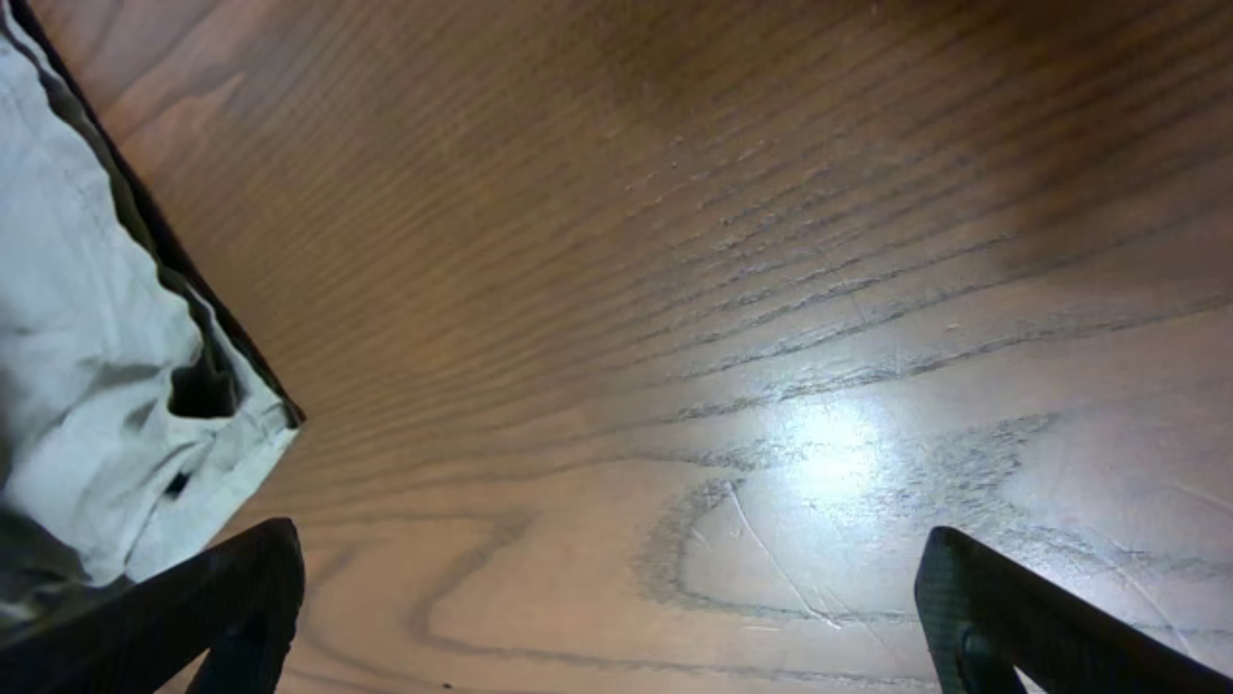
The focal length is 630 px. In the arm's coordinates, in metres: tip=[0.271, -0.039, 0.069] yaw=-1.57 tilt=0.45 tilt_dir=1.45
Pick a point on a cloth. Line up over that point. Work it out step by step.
Cloth: at (147, 425)
Going straight down, the gripper lands at: (747, 374)
Gap right in the image ≈ -0.288 m
Gap up in the image ≈ -0.083 m
Image right, in the arm's axes = (cos(yaw), sin(yaw)) = (cos(-1.57), sin(-1.57)) = (0.001, -1.000)
Image up, in the arm's axes = (-sin(yaw), cos(yaw)) = (1.000, 0.001)
Move = gap right × image right + gap up × image up = -0.288 × (0.001, -1.000) + (-0.083) × (1.000, 0.001) = (-0.083, 0.288) m
Target = tip + move = (0.271, -0.039) + (-0.083, 0.288) = (0.188, 0.249) m
Length of the move = √((-0.083)² + 0.288²) = 0.300 m
Lined up to begin with (within 0.02 m)? 0.300 ≥ 0.02, so no
